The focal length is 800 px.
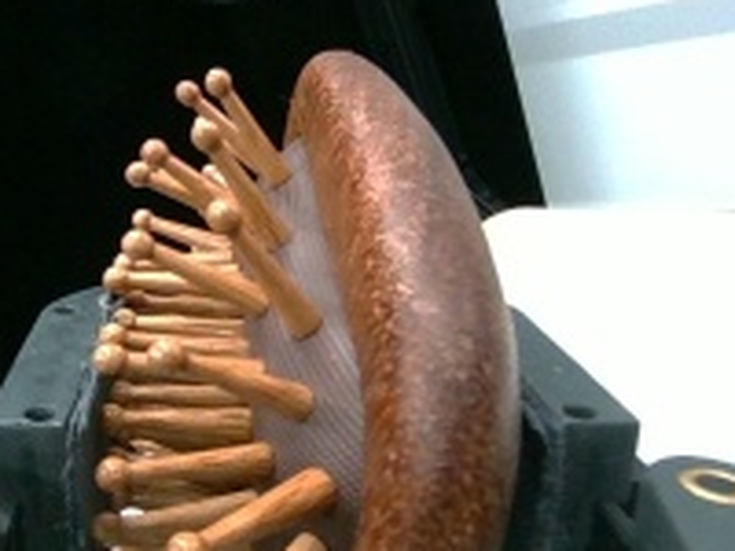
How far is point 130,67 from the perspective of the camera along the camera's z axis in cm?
133.2

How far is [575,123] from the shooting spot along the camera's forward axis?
5.619ft

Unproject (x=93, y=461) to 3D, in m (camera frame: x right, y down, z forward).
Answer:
(-0.030, 0.020, 0.083)

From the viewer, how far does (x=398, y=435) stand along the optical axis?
71 mm

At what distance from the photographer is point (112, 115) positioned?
1.317 metres

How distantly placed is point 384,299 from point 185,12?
1431mm

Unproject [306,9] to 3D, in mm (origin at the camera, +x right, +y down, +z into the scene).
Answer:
(-117, -491, 1493)

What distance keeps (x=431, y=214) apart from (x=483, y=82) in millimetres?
1488

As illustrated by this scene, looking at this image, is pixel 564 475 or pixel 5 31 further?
pixel 5 31

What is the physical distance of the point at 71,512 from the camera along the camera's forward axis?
0.254 ft

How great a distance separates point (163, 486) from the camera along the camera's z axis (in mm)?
86

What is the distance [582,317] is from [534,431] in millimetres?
401

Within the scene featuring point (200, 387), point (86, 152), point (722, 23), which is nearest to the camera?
point (200, 387)

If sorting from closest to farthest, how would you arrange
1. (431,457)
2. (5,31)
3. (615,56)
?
1. (431,457)
2. (5,31)
3. (615,56)

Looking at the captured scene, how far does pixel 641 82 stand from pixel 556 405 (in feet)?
5.267

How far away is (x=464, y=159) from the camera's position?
1.604m

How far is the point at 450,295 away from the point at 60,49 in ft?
4.329

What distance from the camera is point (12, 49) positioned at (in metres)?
1.180

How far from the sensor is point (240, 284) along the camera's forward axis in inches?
3.98

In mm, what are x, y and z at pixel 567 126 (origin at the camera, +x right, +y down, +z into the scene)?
(389, -298, 1728)

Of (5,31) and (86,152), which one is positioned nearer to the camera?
(5,31)

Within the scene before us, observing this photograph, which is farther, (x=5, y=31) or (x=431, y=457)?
(x=5, y=31)

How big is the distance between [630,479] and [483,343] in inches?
0.95
